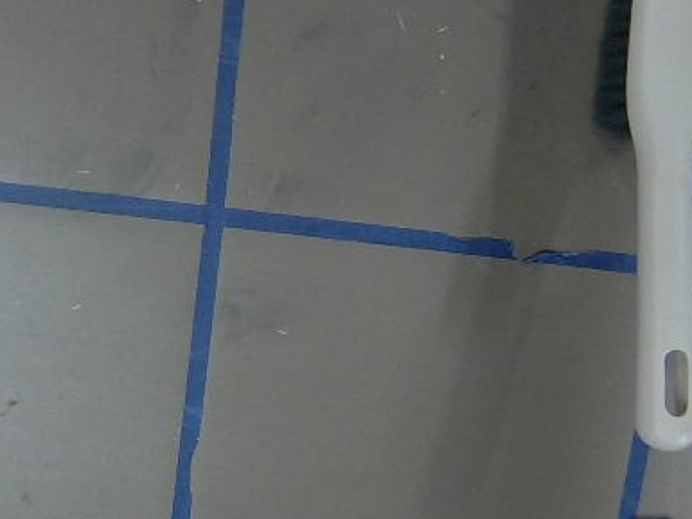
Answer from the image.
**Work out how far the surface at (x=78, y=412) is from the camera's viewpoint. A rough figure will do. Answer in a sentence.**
It's roughly 17in from the lens.

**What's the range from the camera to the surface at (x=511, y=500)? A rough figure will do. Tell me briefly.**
18in.

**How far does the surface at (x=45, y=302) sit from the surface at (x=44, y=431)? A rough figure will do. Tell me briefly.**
Roughly 3in.

